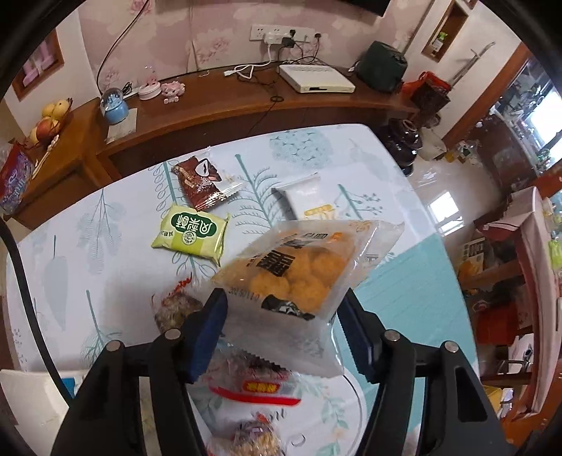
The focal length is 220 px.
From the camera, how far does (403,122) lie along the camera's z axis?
943mm

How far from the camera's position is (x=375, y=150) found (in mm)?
287

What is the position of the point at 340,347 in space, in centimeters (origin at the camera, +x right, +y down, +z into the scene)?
(5.9, 10.6, 18.5)

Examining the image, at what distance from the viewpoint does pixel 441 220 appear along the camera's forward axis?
1211mm

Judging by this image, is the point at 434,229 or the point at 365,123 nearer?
the point at 434,229

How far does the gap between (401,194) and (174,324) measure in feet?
1.005

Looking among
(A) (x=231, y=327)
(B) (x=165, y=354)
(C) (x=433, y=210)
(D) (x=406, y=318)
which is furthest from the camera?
(C) (x=433, y=210)

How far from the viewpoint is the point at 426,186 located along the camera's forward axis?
1290mm

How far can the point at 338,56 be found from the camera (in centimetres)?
92.1

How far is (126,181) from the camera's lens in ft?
0.678

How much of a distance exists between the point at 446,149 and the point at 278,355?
205.0cm

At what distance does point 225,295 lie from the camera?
110mm

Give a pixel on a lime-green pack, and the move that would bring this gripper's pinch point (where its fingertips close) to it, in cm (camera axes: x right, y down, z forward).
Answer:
(191,233), offset (-7.8, -3.8, 5.2)

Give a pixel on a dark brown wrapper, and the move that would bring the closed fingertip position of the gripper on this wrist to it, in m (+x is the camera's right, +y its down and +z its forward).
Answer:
(200, 182), offset (-0.079, -0.090, 0.072)

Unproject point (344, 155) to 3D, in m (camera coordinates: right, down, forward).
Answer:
(0.087, -0.111, 0.269)

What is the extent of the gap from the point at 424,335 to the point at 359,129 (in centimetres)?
31.2

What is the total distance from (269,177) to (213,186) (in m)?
0.065

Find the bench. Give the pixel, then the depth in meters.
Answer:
(105, 246), 0.177 meters

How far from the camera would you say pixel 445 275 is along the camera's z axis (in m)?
0.233

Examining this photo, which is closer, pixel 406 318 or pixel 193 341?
pixel 193 341
